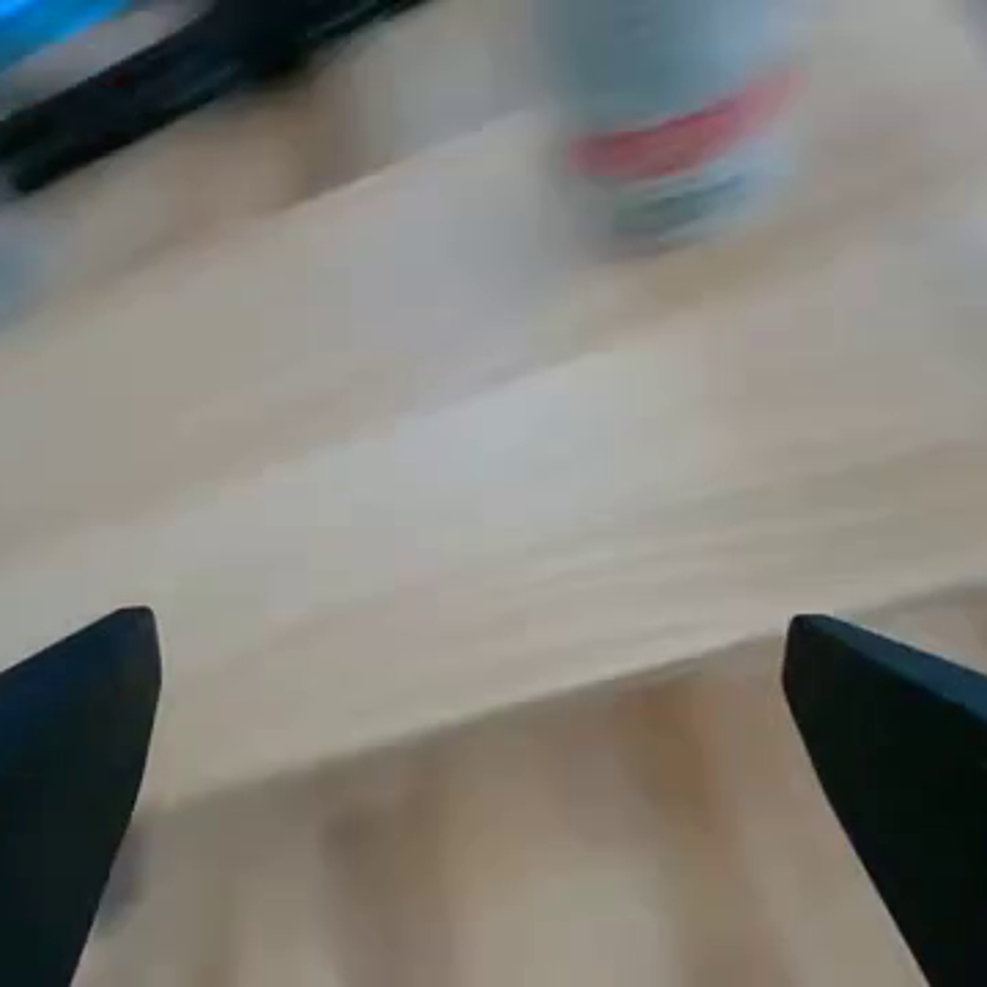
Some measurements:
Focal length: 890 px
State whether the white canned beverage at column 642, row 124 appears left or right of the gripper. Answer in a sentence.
Relative to the end effector, the white canned beverage at column 642, row 124 falls on the right.
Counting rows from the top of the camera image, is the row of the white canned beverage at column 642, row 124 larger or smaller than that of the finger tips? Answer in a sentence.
The row number is smaller for the white canned beverage at column 642, row 124.
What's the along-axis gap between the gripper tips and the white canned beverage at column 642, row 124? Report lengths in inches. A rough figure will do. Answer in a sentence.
Moving straight along its axis, the tool tip reaches the level of the white canned beverage at column 642, row 124 after 6 in.
